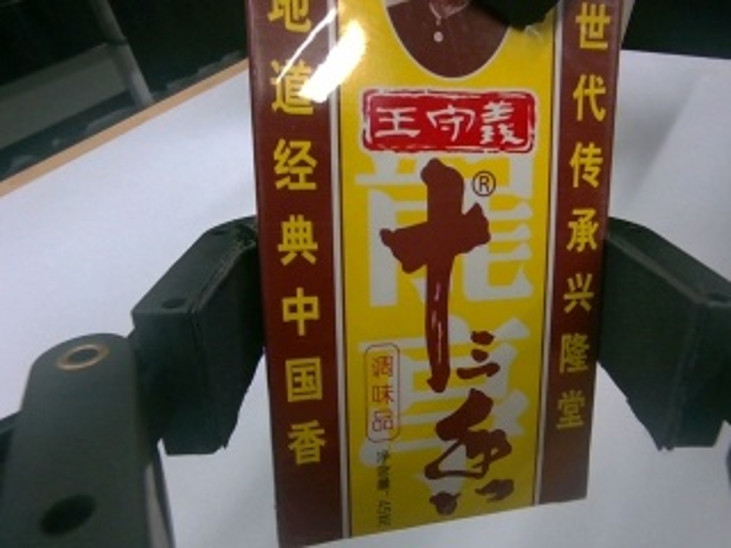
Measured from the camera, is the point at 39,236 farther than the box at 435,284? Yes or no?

Yes.

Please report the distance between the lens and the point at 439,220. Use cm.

8.7

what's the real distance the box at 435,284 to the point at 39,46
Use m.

1.910

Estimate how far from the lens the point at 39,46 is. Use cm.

155.9

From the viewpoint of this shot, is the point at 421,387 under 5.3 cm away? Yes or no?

No.

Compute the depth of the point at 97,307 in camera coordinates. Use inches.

10.9

